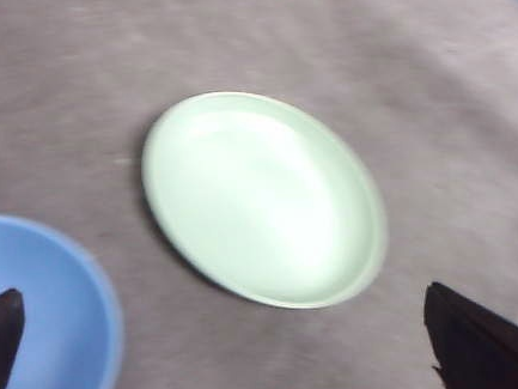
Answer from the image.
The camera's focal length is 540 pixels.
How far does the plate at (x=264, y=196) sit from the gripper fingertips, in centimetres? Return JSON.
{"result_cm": 33.7}
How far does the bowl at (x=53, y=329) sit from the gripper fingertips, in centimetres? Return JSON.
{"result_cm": 23.1}
